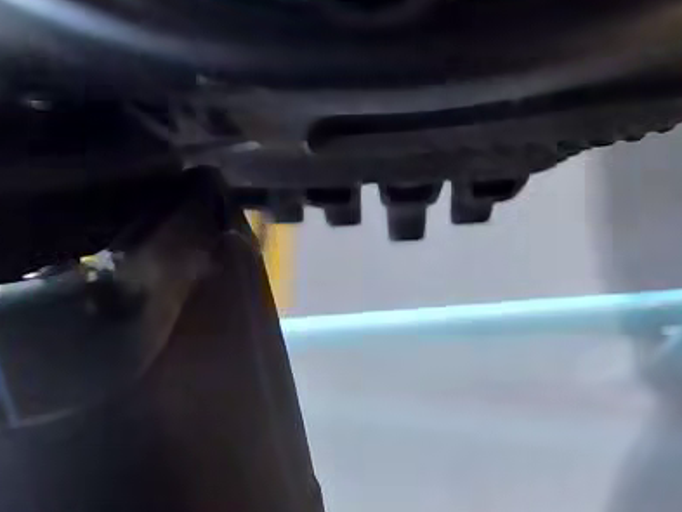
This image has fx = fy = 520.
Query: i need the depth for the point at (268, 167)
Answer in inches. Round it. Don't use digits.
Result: three inches
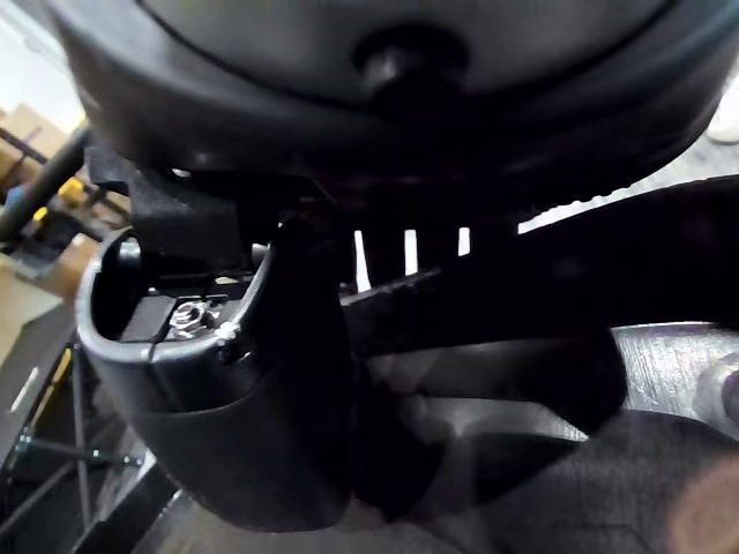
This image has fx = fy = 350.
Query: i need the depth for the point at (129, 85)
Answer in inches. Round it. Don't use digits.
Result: two inches
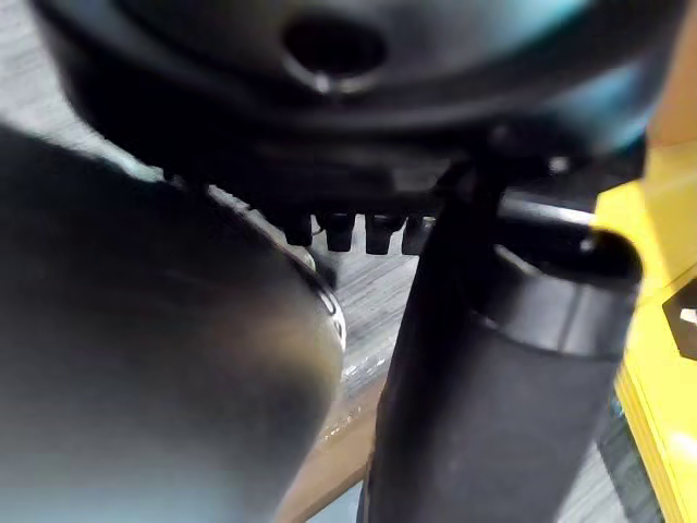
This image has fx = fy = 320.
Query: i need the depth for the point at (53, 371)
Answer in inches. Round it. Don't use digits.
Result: three inches
